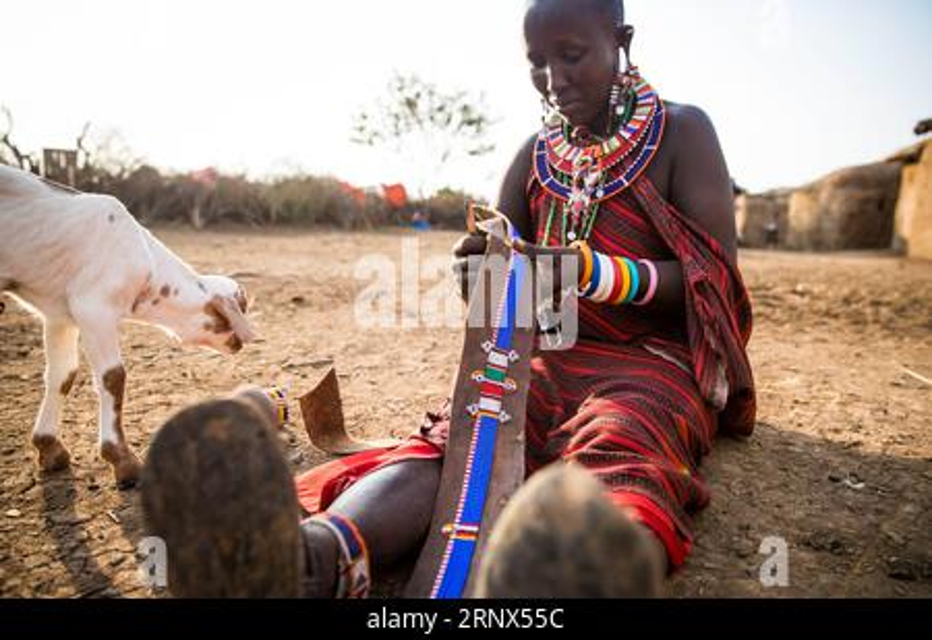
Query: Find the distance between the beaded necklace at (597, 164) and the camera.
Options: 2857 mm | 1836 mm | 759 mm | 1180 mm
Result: 1180 mm
